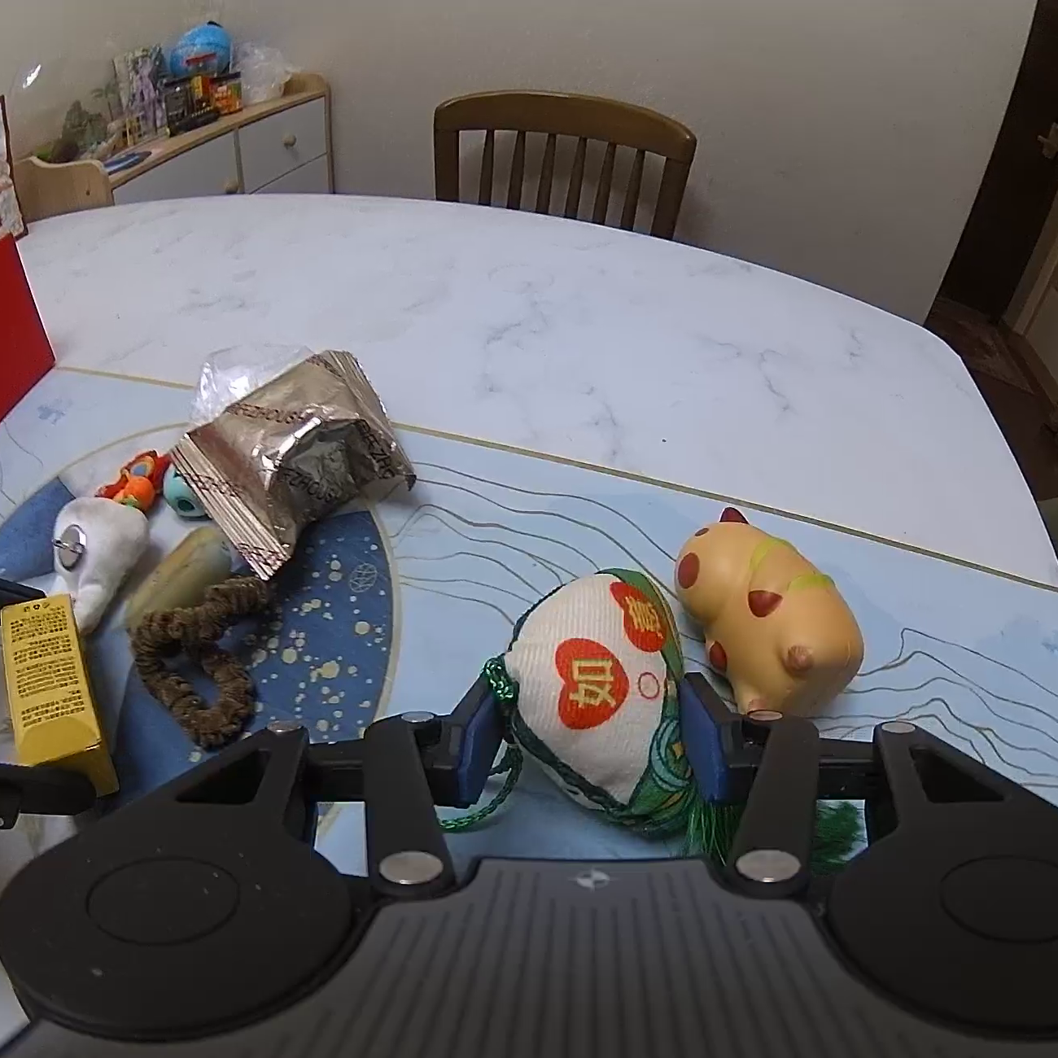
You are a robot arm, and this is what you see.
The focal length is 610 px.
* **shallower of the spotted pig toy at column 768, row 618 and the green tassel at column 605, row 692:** the green tassel
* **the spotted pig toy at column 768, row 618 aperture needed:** 0.05 m
